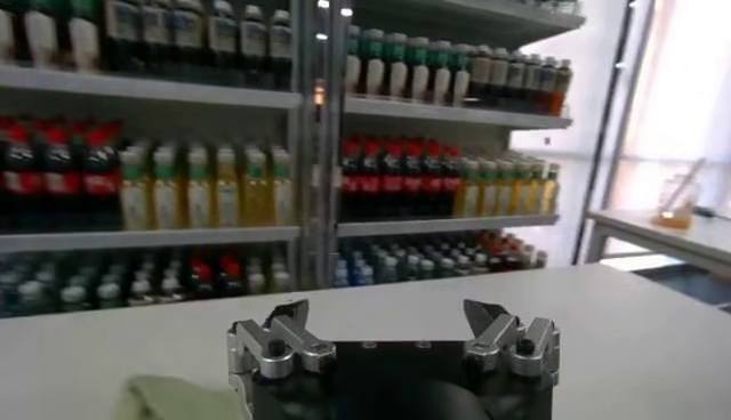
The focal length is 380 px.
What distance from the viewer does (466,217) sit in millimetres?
1273

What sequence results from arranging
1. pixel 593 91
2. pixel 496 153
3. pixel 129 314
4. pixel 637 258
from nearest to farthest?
pixel 129 314 → pixel 496 153 → pixel 593 91 → pixel 637 258

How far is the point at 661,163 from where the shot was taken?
8.145 feet

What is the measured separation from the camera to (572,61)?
1988 millimetres

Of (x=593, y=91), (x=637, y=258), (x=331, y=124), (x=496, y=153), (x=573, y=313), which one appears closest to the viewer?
(x=573, y=313)

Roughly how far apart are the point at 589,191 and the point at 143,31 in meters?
1.419

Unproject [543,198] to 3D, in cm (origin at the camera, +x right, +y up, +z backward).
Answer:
(65.0, 6.6, -137.5)

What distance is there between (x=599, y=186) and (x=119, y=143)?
2474mm

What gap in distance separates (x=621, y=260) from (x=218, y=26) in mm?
2962

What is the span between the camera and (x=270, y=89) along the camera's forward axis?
3.262 feet

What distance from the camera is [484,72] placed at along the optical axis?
47.25 inches

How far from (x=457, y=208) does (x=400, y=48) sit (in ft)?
1.762

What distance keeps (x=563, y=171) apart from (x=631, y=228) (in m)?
1.176

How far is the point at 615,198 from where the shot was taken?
7.832 feet

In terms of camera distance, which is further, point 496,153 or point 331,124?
point 496,153

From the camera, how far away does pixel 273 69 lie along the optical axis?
0.991m

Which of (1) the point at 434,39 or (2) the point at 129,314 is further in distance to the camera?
(1) the point at 434,39

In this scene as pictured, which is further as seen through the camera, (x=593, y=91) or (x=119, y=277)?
(x=593, y=91)

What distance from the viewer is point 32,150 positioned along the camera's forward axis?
0.824 m

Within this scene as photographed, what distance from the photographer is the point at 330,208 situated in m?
0.963

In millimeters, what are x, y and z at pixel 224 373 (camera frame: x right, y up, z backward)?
(-139, -155, -369)

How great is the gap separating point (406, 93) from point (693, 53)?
2314mm

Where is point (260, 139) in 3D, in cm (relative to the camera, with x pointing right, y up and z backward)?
(-35.6, 25.9, -128.1)
